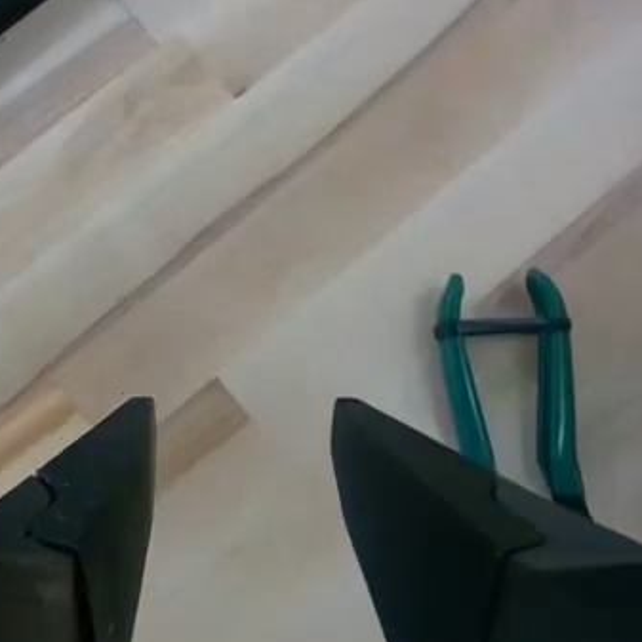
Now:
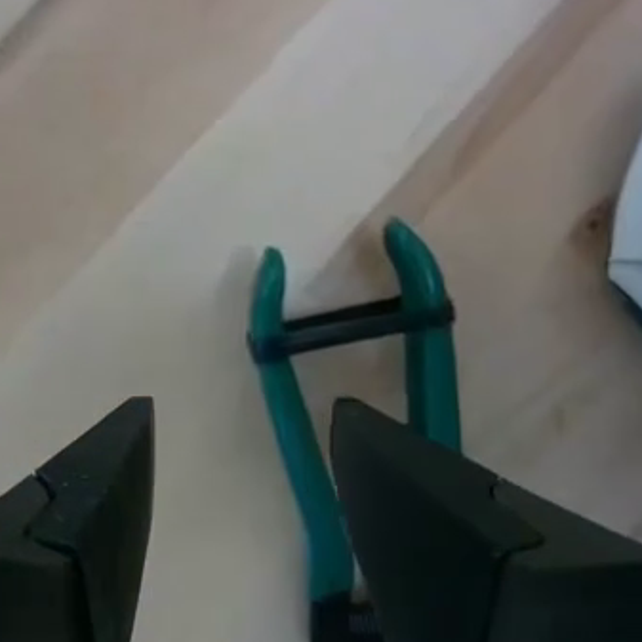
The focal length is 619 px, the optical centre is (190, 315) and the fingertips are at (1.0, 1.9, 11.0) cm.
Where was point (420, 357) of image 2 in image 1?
[547, 354]
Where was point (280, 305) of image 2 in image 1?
[459, 305]
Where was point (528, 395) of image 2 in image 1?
[628, 400]
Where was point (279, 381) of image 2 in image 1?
[453, 352]
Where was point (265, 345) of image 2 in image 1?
[445, 327]
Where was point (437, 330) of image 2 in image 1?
[559, 333]
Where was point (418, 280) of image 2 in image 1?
[549, 305]
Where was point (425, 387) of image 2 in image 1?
[550, 377]
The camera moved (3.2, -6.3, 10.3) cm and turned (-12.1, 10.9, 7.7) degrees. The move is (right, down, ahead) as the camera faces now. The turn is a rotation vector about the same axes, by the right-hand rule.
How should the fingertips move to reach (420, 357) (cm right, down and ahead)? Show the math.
Match in image 1: (547, 354)
Lens distortion: small
Corrected for the turn = (547, 354) rotated by (12.1, -10.9, -7.7) degrees = (402, 187)
Disparity in y = 187 - 357 = -170 px
Pixels from centre = 187 - 315 = -128 px
Depth = (focal length × move down - pixels from centre × move ahead) / disparity = (619 × (-6.3) - (-128) × 10.3) / (-170) = (-3899.7 - (-1318.4)) / (-170) = -2581.3 / (-170) = 15.2 cm
Right of the camera = (x - centre x) × depth / focal length = (420 - 190) × 15.2 / 619 = 5.6 cm
Down from the camera = (y - centre y) × depth / focal length = (357 - 315) × 15.2 / 619 = 1.0 cm
Offset = (right, down, depth) - fingertips = (5.6, 1.0, 15.2) - (1.0, 1.9, 11.0) = (4.6, -0.9, 4.2) cm
Between the fingers? no
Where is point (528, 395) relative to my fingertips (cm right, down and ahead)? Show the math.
Match in image 1: (628, 400)
Lens distortion: small
Corrected for the turn = (628, 400) rotated by (12.1, -10.9, -7.7) degrees = (470, 221)
Disparity in y = 221 - 395 = -174 px
Pixels from centre = 221 - 315 = -94 px
Depth = (focal length × move down - pixels from centre × move ahead) / disparity = (619 × (-6.3) - (-94) × 10.3) / (-174) = (-3899.7 - (-968.2)) / (-174) = -2931.5 / (-174) = 16.8 cm
Right of the camera = (x - centre x) × depth / focal length = (528 - 190) × 16.8 / 619 = 9.2 cm
Down from the camera = (y - centre y) × depth / focal length = (395 - 315) × 16.8 / 619 = 2.2 cm
Offset = (right, down, depth) - fingertips = (9.2, 2.2, 16.8) - (1.0, 1.9, 11.0) = (8.2, 0.3, 5.8) cm
Between the fingers? no
